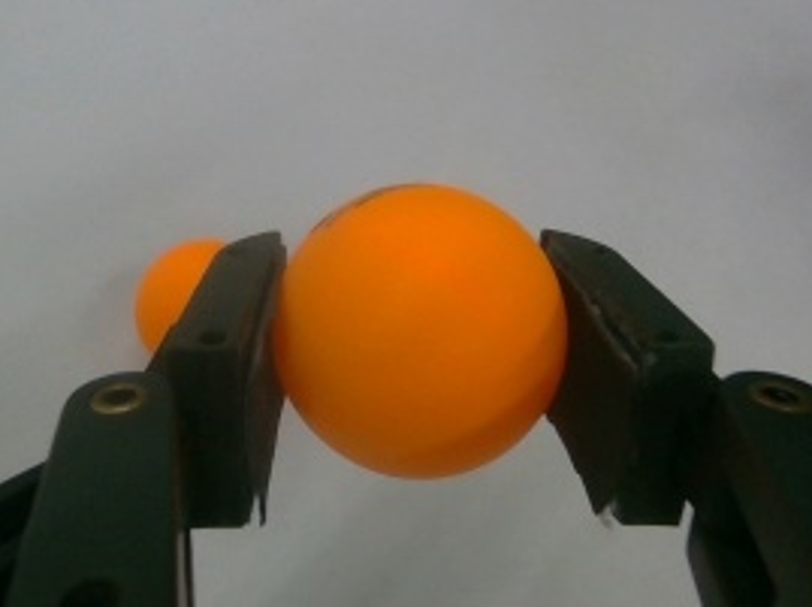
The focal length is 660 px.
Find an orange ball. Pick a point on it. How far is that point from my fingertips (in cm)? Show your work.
Where the fingertips would meet: pixel (403, 288), depth ≈ 11.4 cm
Orange ball: pixel (421, 342), depth ≈ 6.9 cm
Ahead = object depth - fingertip depth = 6.9 - 11.4 = -4.5 cm
Right of the fingertips ≈ -0.2 cm
Down from the fingertips ≈ 0.3 cm
Total distance = √(ahead² + right² + down²) = √((-4.5)² + (-0.2)² + 0.3²) = 4.5 cm
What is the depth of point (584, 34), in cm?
33.7
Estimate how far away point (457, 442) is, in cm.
7.2
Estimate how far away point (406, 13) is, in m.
0.323
